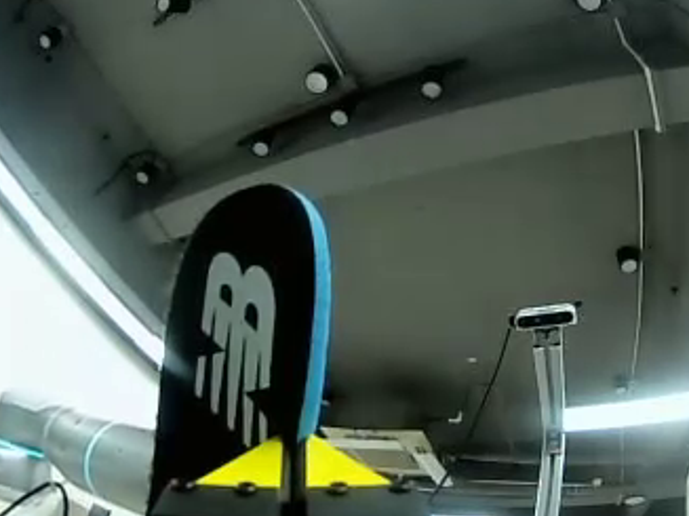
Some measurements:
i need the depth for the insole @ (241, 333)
0.137 metres

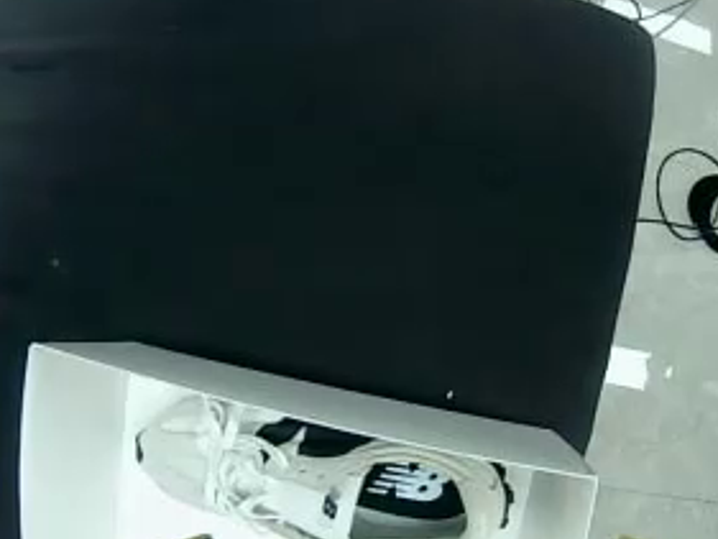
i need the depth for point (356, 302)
0.432 metres

